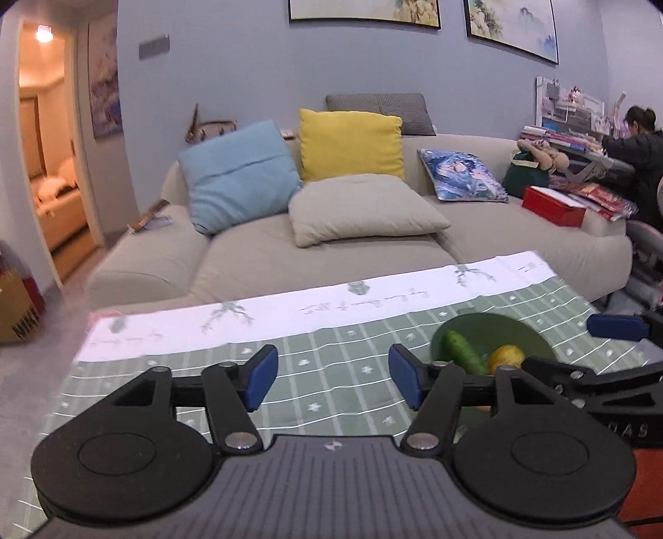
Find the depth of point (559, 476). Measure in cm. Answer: around 3.9 centimeters
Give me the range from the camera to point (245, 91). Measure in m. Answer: around 1.218 meters
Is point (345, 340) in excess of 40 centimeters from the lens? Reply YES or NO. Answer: YES
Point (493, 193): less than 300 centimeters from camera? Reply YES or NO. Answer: YES
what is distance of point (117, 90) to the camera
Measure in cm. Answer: around 167.1 centimeters
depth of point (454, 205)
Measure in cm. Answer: around 110.3 centimeters
